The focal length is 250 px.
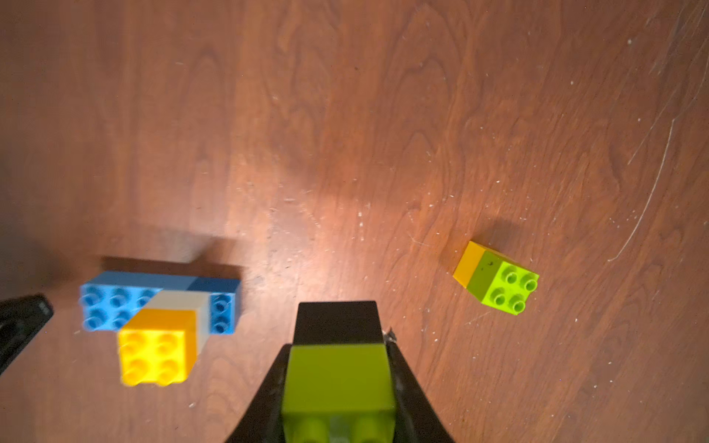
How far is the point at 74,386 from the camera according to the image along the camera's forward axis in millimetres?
189

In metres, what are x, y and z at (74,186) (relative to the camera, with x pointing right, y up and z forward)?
(-0.171, 0.020, 0.155)

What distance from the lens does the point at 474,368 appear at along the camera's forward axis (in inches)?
9.19

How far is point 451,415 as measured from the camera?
0.803 feet

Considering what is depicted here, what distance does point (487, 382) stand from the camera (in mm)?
240

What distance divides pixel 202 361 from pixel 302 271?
0.106 m

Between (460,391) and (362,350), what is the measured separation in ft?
0.727

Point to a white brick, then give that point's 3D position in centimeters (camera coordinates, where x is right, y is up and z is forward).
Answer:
(180, 302), at (-10.0, -4.6, 14.9)

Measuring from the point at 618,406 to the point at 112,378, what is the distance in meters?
0.492

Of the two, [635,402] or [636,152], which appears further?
[635,402]

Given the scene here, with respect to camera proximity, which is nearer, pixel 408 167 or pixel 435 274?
pixel 408 167

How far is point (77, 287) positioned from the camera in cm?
17.0

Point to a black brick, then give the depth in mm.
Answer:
(337, 320), 89 mm

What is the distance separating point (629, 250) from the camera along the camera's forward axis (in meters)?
0.220

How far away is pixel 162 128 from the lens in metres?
0.154

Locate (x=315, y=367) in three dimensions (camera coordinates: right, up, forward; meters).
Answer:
(-0.010, -0.041, 0.074)

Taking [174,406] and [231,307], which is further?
[174,406]

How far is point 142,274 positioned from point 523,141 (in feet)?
0.939

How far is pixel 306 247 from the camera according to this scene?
0.605 feet

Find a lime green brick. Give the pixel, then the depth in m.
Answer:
(337, 379), 0.071 m
